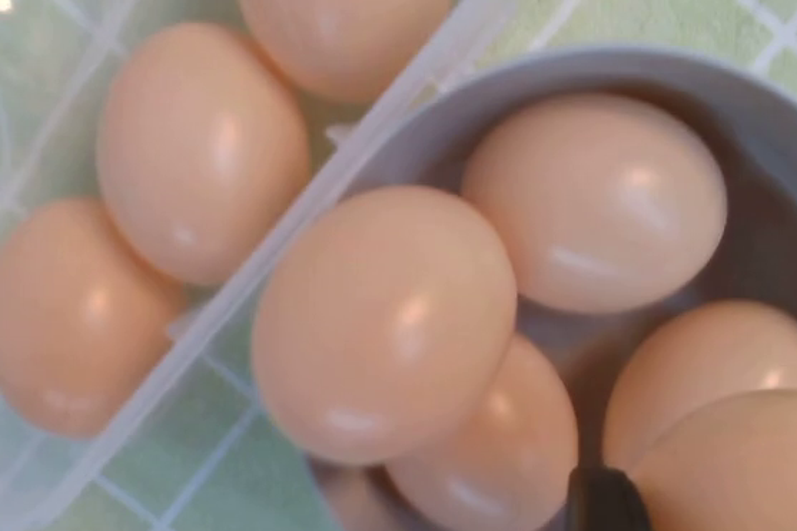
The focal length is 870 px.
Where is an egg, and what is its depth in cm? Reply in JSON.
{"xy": [205, 161], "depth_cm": 17.1}
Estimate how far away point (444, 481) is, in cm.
18.0
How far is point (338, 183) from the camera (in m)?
0.15
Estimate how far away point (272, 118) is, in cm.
17.8
